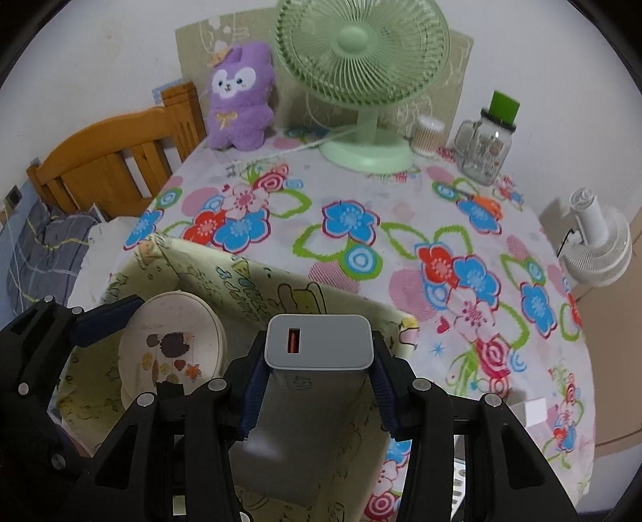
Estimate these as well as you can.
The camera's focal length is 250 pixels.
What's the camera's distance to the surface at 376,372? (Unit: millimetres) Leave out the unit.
95
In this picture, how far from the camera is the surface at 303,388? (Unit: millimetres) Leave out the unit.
113
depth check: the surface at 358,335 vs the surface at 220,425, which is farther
surface at 358,335
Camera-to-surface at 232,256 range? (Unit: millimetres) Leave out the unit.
142
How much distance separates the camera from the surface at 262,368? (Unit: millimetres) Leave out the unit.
95
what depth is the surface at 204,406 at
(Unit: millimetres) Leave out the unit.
64
